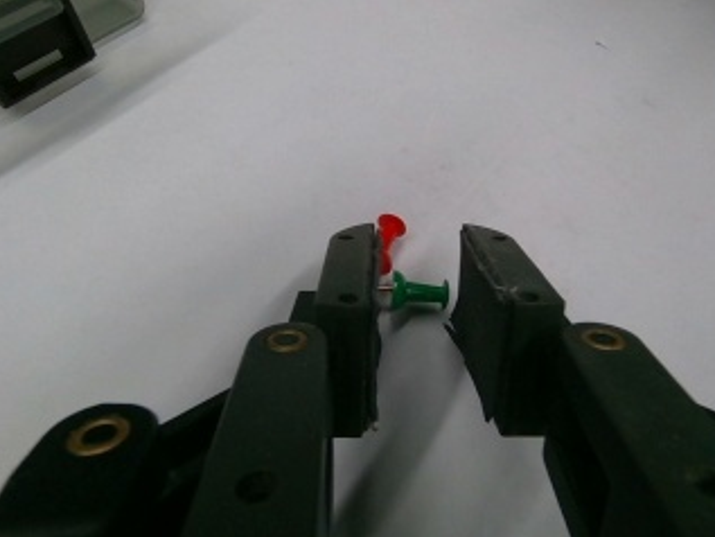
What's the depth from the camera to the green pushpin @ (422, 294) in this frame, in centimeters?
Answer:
It's roughly 11.0 centimeters from the lens.
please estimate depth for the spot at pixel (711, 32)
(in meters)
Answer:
Close to 0.176 meters.
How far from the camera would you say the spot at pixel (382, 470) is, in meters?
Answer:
About 0.097 meters.
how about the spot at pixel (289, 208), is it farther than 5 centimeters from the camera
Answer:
Yes
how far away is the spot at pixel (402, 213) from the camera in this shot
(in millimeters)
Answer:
The depth is 126 millimeters.
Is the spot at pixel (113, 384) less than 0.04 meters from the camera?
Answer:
No
